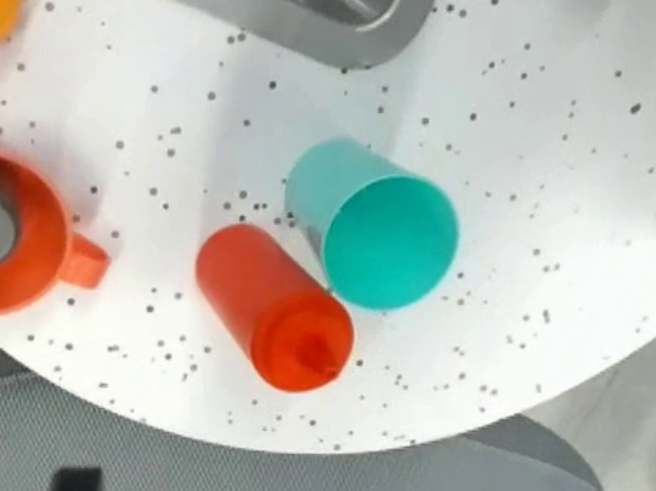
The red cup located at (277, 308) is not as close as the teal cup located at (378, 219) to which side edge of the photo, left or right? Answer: right
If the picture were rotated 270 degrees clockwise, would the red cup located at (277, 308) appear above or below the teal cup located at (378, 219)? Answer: below
